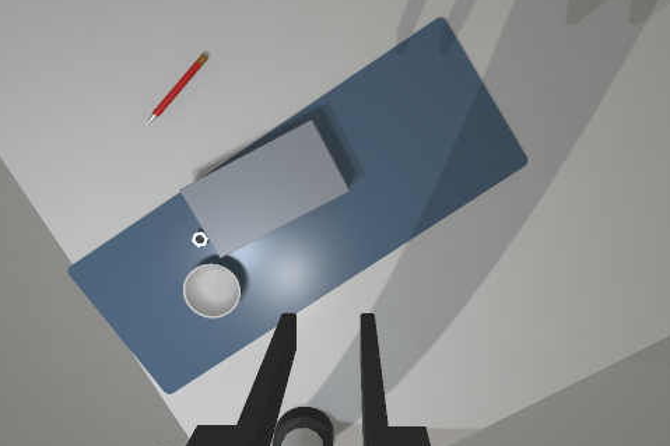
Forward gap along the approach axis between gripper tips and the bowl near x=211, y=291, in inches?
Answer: 11.5 in
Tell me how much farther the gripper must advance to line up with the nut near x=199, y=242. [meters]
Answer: 0.290 m
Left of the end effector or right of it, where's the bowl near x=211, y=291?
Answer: left
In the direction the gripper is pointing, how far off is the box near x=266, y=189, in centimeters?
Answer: 26.2 cm
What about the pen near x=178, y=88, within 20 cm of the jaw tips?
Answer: nope
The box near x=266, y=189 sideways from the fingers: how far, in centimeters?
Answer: 9.8 cm left
